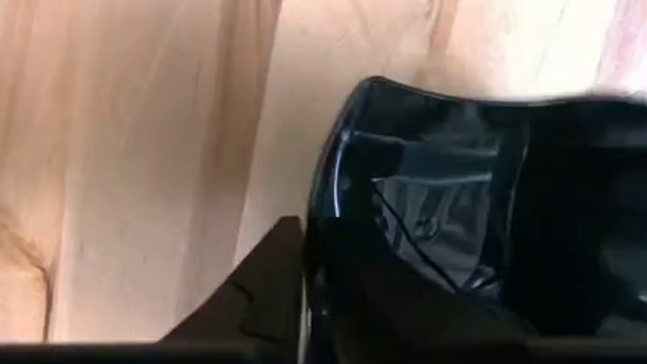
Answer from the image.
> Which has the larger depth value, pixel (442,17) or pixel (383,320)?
Pixel (442,17), it's more distant.
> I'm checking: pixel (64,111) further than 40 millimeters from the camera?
yes
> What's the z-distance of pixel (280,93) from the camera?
The depth is 114 millimeters.
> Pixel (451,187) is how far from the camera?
About 122 millimeters from the camera.
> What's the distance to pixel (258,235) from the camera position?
Pixel (258,235) sits about 124 millimeters away.
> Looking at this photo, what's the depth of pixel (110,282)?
The camera is 122 millimeters from pixel (110,282).
